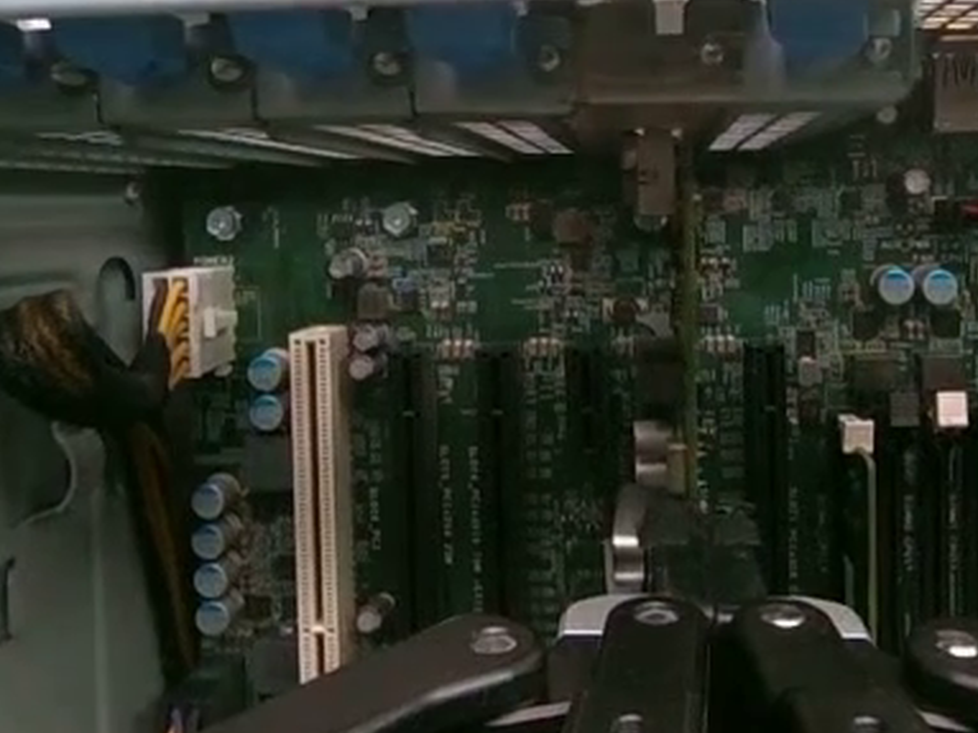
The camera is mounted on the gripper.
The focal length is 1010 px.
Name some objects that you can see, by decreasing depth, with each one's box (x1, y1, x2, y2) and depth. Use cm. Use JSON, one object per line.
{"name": "black expansion slot", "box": [475, 347, 526, 618], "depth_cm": 23.4}
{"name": "black expansion slot", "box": [564, 347, 621, 501], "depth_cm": 23.4}
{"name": "blue capacitor", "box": [194, 593, 243, 639], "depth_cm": 23.1}
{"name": "blue capacitor", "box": [192, 552, 243, 600], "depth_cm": 23.1}
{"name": "blue capacitor", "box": [192, 472, 243, 521], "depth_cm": 23.1}
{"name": "blue capacitor", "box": [192, 513, 245, 562], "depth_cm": 23.1}
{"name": "blue capacitor", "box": [245, 347, 289, 393], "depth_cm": 23.0}
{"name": "blue capacitor", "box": [248, 393, 286, 434], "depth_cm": 22.9}
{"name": "black expansion slot", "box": [391, 350, 447, 631], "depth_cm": 22.9}
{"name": "black expansion slot", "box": [743, 345, 792, 593], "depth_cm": 22.7}
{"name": "blue capacitor", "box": [871, 266, 914, 306], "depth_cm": 22.6}
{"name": "blue capacitor", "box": [914, 266, 960, 306], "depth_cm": 22.6}
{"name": "white expansion slot", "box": [289, 324, 355, 682], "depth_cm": 22.4}
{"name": "white power connector", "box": [140, 266, 237, 383], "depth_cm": 21.6}

